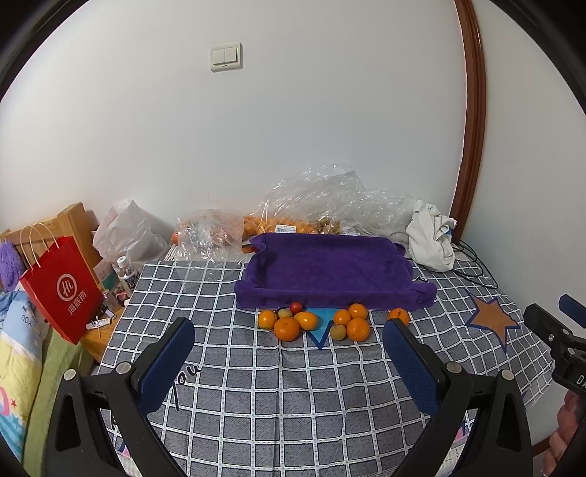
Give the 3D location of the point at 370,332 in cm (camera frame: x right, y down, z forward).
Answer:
(14.2, 13.6, 36.4)

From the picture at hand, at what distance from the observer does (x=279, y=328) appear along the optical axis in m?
0.35

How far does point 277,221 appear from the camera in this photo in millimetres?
619

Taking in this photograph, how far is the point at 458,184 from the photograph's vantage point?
2.050ft

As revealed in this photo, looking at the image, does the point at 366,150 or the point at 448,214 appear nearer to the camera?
the point at 366,150

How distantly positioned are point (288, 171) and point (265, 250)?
271 millimetres

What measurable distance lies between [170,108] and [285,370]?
714 mm

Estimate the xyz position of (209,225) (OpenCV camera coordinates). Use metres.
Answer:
(-0.201, -0.074, 0.539)

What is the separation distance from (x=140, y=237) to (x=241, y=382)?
519 mm

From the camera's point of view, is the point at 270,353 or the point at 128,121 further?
the point at 128,121

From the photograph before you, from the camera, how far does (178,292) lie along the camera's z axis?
43.5 cm

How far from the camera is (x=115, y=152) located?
53.2cm

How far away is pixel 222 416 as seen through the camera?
0.24 m

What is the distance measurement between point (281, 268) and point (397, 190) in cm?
47.3

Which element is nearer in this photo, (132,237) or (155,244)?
(132,237)

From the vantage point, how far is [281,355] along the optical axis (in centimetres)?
32.8

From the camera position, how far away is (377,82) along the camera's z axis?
46.8 centimetres

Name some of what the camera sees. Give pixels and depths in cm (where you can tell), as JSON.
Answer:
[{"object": "purple cloth tray", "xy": [329, 269], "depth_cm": 50.1}, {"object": "red paper bag", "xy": [60, 286]}]
